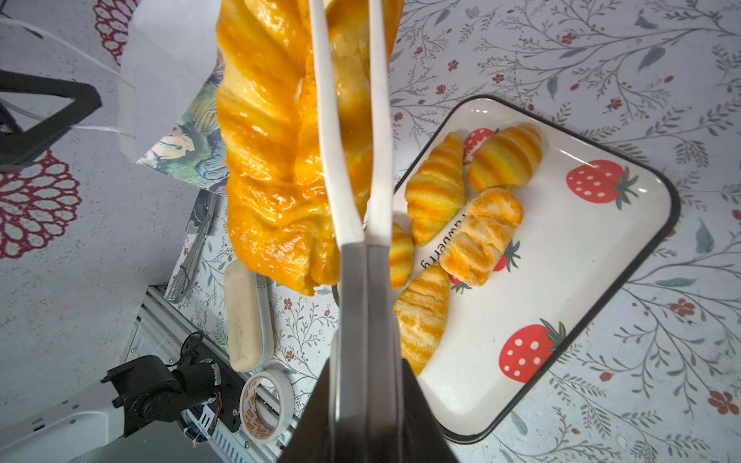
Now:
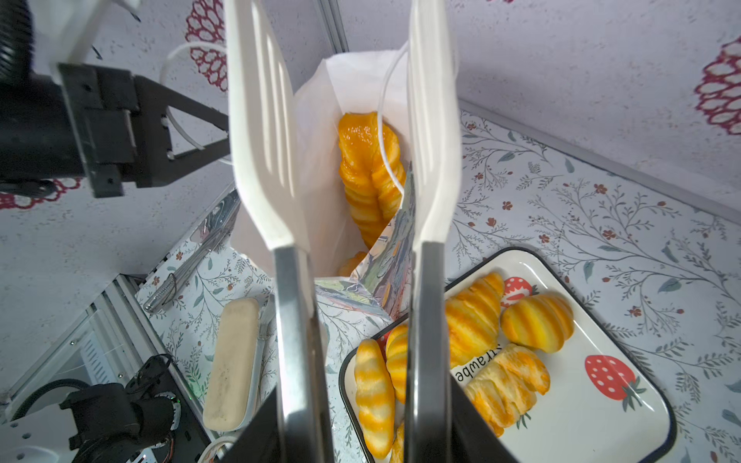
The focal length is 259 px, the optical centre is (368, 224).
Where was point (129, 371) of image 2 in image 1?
[176, 355]
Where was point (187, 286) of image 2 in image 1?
[198, 272]
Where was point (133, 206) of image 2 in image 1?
[132, 222]
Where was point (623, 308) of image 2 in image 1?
[600, 107]
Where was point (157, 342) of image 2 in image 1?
[190, 325]
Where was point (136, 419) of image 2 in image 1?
[173, 376]
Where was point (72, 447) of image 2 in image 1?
[116, 405]
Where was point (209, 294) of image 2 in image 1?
[216, 272]
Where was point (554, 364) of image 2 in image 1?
[532, 195]
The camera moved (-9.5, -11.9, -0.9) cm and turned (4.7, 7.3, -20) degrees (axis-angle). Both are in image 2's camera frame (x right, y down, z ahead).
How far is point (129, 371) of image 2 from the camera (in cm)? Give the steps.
In image 1: (176, 355)
Lens distortion: small, but non-square pixels can throw off triangulation
Depth by eye: about 47.6 cm
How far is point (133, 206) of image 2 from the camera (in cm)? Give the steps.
In image 1: (132, 222)
Lens distortion: small
Without the rotation = (132, 222) rotated by (-4.7, -7.3, 20) degrees = (81, 147)
Parallax in y = 147 - 206 = -59 px
Pixels from centre = 147 - 224 = -77 px
Depth = (focal length * move down - pixels from centre * move ahead) / parallax = (259 * (-11.9) - (-77) * (-0.9)) / (-59) = (-3082.1 - 69.3) / (-59) = -3151.4 / (-59) = 53.4 cm
